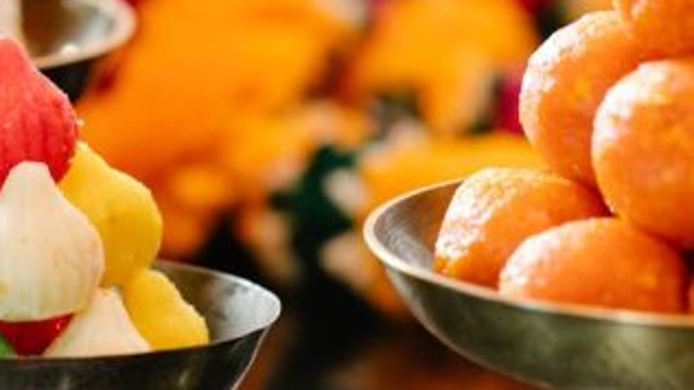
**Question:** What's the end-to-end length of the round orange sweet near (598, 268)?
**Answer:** Around 4.1 cm.

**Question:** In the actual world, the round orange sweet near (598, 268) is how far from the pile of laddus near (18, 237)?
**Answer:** Around 13.9 cm.

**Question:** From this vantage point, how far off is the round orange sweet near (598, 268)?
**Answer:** Around 97.2 cm.

